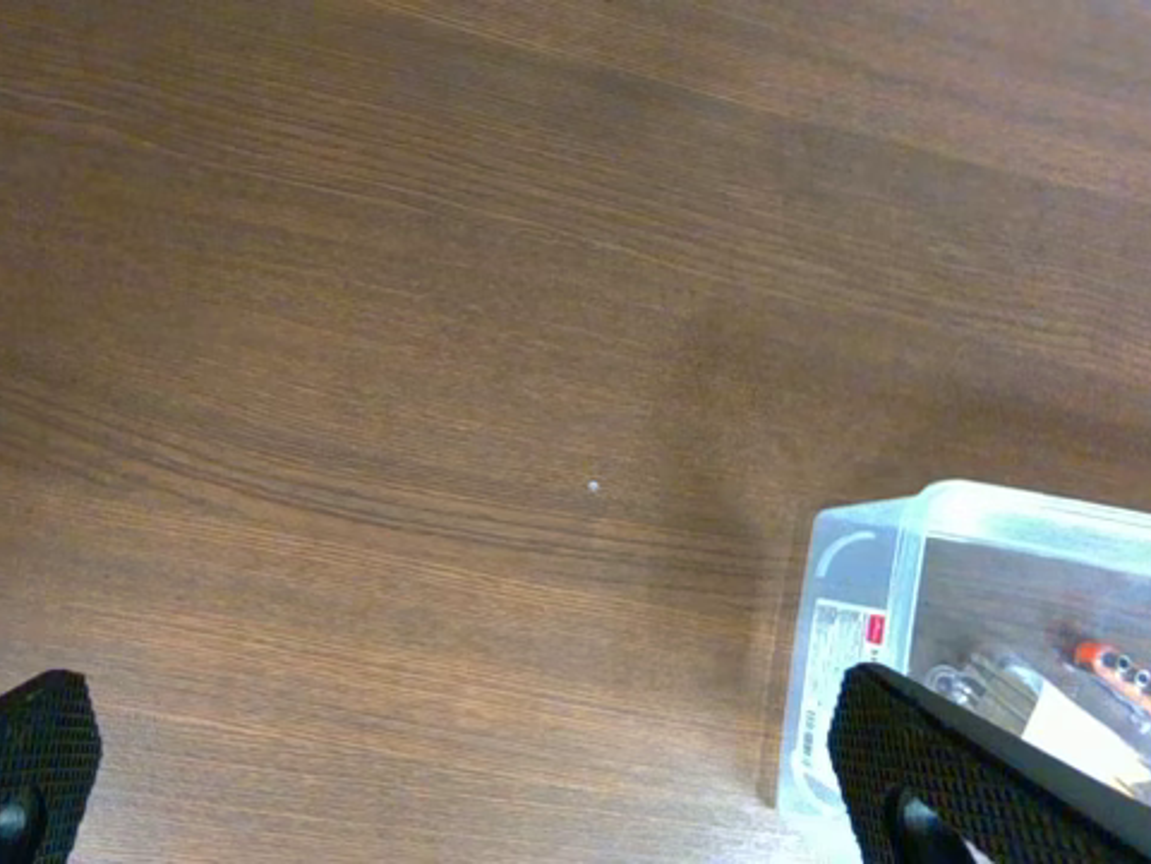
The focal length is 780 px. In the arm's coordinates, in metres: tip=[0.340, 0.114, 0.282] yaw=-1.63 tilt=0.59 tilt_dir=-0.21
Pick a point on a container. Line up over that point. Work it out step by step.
Container: at (960, 574)
Spot straight below the gripper: (408, 578)
Gap right in the image ≈ 0.297 m
Gap up in the image ≈ 0.002 m
Image right, in the arm's axes = (cos(yaw), sin(yaw)) = (cos(-1.63), sin(-1.63)) = (-0.059, -0.998)
Image up, in the arm's axes = (-sin(yaw), cos(yaw)) = (0.998, -0.059)
Move = gap right × image right + gap up × image up = 0.297 × (-0.059, -0.998) + 0.002 × (0.998, -0.059) = (-0.016, -0.297) m
New position = tip + move = (0.340, 0.114) + (-0.016, -0.297) = (0.324, -0.183) m
Length of the move = √((-0.016)² + (-0.297)²) = 0.297 m
Lined up before moving (within 0.02 m)? 0.297 ≥ 0.02, so no
